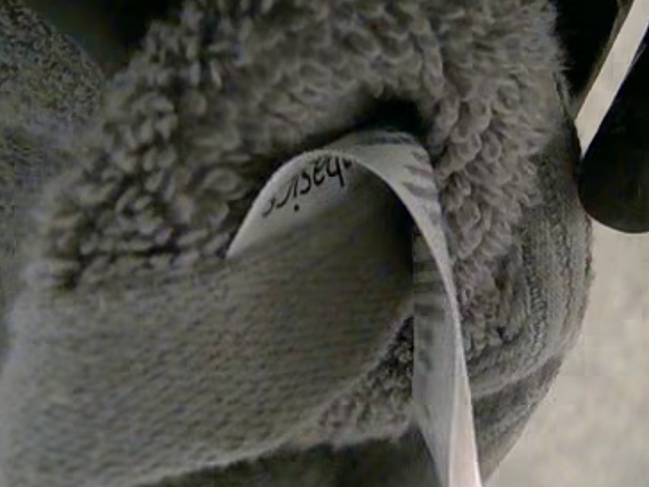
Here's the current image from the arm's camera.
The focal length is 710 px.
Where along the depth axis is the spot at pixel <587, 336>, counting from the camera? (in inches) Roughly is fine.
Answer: Looking through the camera, the spot at pixel <587, 336> is about 25in away.
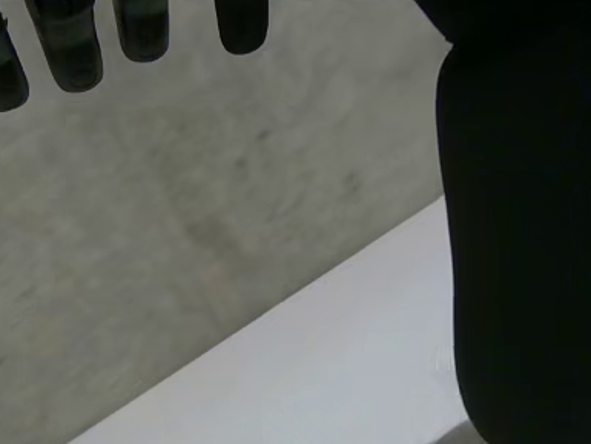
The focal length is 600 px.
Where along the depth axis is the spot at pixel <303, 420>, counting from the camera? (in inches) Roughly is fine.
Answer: Looking through the camera, the spot at pixel <303, 420> is about 16in away.
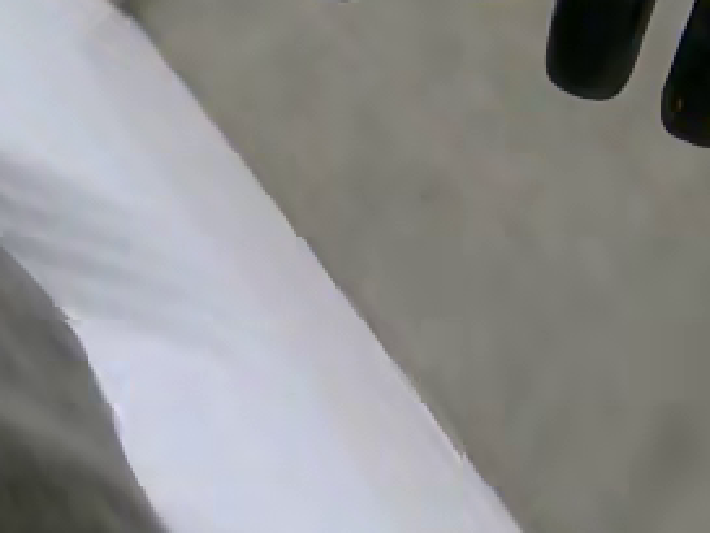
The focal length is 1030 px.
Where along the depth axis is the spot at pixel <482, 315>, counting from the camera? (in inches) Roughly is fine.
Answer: Looking through the camera, the spot at pixel <482, 315> is about 27in away.
